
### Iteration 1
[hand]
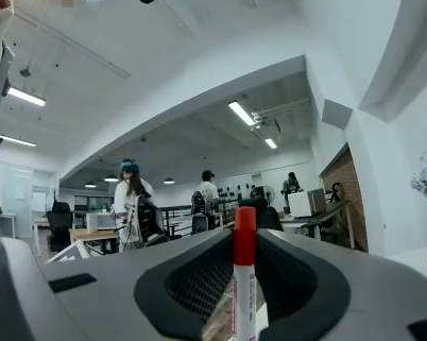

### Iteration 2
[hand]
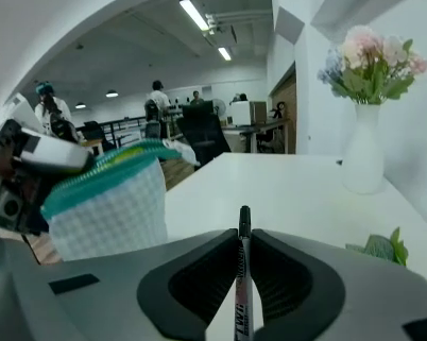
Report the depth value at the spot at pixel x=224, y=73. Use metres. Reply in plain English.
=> The depth is 4.32 m.
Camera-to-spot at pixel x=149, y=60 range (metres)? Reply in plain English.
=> Around 4.42 m.
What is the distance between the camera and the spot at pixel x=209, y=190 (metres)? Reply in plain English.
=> Approximately 0.43 m.
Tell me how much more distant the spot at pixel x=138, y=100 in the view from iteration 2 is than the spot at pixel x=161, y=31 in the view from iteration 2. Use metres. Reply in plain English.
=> About 1.67 m further away.
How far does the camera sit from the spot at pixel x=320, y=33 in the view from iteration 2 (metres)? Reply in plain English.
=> It's about 0.62 m away.
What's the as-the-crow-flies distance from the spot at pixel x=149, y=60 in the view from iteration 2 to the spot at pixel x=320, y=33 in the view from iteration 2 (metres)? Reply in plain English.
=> That's roughly 5.41 m.
